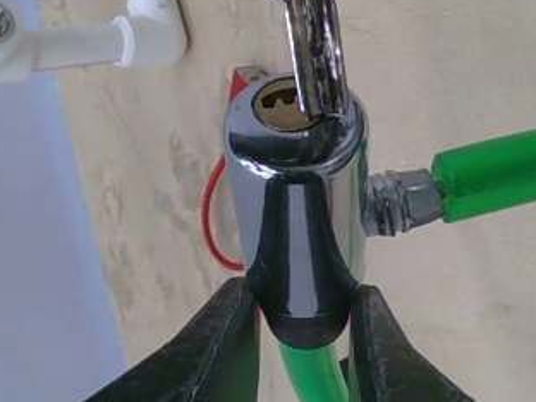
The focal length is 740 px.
How wide is the cylinder located at x=294, y=155, for grasping purposes? (Unit: m)
0.020 m
